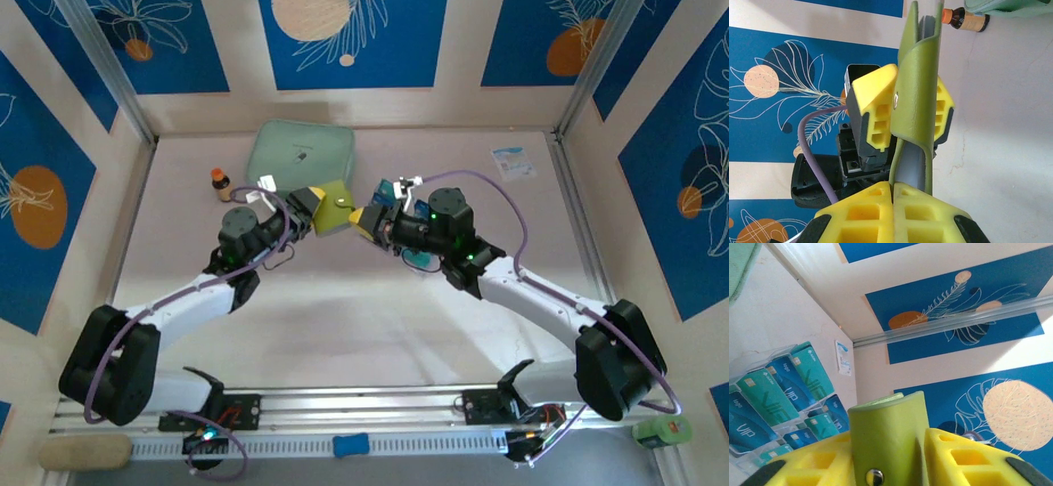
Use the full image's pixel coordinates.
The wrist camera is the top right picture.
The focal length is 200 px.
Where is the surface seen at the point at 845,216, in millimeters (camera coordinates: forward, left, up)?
(64, 15, -31)

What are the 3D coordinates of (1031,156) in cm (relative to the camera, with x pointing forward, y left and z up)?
(30.7, -22.1, -5.5)

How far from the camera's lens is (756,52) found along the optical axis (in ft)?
2.024

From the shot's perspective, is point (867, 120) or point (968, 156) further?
point (968, 156)

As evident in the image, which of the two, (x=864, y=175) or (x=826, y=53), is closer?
(x=864, y=175)

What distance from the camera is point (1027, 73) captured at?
0.323m

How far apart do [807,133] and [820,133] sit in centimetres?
4.0

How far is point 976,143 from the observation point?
17.48 inches

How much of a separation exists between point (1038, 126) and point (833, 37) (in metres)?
0.615

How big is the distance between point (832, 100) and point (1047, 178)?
594 mm

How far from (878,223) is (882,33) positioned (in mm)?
709

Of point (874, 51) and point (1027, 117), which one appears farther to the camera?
point (874, 51)

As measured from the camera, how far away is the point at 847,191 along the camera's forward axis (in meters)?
0.238

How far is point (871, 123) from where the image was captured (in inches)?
5.47

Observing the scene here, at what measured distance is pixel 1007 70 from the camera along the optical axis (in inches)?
14.48

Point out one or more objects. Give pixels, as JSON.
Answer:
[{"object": "card holder", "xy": [919, 75]}]

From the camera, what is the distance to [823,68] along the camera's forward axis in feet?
2.156

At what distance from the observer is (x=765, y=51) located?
0.621 m
